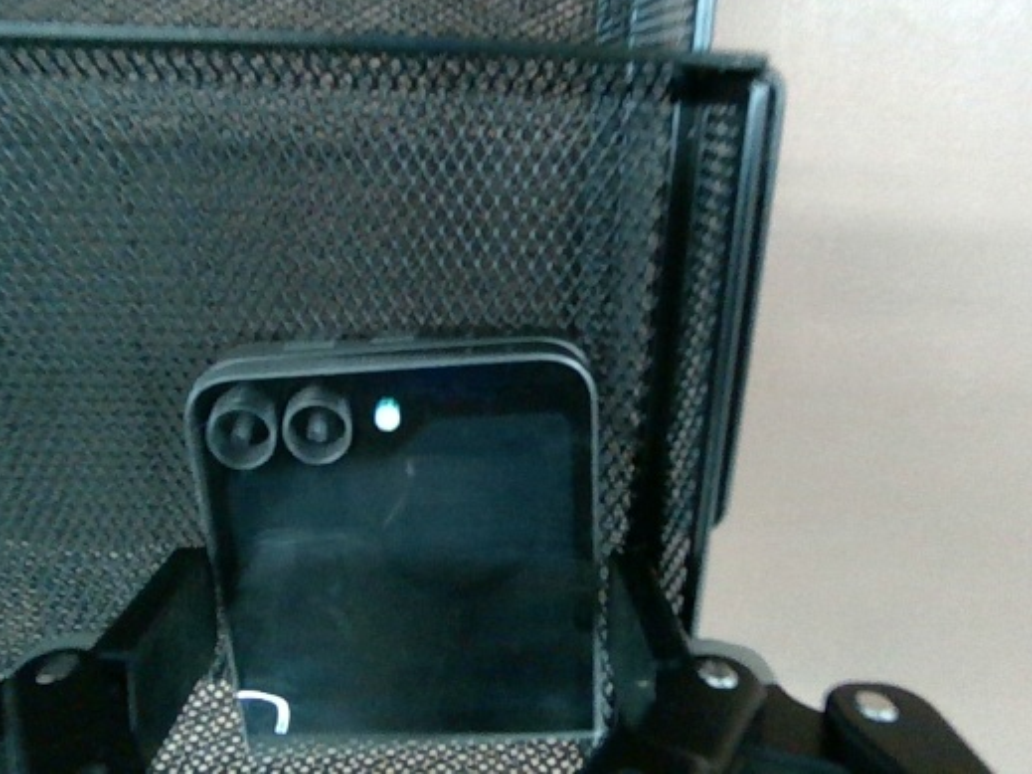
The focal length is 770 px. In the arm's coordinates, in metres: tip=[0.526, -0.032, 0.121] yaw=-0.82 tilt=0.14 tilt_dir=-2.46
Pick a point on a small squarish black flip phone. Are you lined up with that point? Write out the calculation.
Small squarish black flip phone: at (400, 558)
Spot straight below the gripper: (417, 579)
Offset right in the picture ≈ -0.002 m
Offset up in the picture ≈ 0.017 m
Picture right, in the arm's axes = (cos(yaw), sin(yaw)) = (cos(-0.82), sin(-0.82)) = (0.682, -0.731)
Picture up, in the arm's axes = (-sin(yaw), cos(yaw)) = (0.731, 0.682)
Move = offset right × picture right + offset up × picture up = -0.002 × (0.682, -0.731) + 0.017 × (0.731, 0.682) = (0.011, 0.013) m
New position = tip + move = (0.526, -0.032) + (0.011, 0.013) = (0.537, -0.019) m
Length of the move = √(0.011² + 0.013²) = 0.017 m
Lined up (within 0.02 m)? 0.017 < 0.02, so yes
